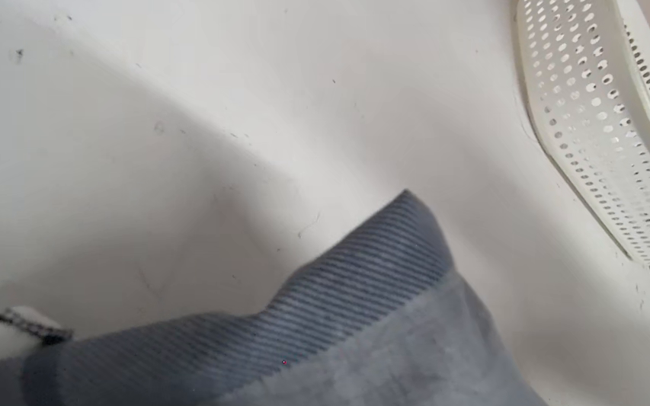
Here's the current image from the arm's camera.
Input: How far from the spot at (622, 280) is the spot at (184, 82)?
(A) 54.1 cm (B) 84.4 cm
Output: (A) 54.1 cm
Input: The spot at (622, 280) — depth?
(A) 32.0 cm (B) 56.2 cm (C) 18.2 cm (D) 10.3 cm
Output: (B) 56.2 cm
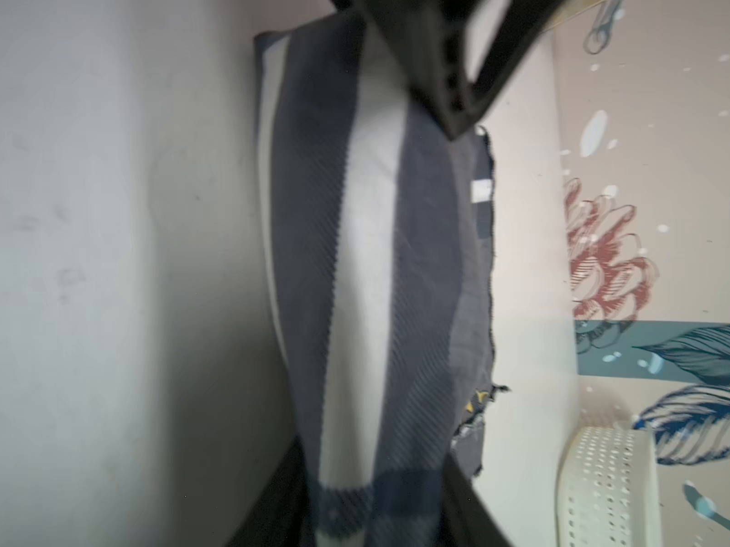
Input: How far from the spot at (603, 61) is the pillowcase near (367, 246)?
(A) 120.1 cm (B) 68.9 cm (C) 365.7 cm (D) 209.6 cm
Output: (B) 68.9 cm
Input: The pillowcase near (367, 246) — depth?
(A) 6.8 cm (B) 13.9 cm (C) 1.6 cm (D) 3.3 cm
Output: (A) 6.8 cm
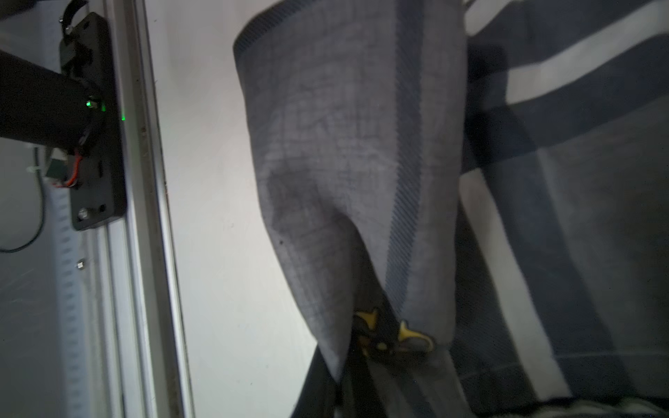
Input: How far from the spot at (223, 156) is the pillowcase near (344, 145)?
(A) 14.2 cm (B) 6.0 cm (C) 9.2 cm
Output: (A) 14.2 cm
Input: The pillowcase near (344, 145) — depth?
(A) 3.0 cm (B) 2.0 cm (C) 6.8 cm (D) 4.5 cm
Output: (C) 6.8 cm
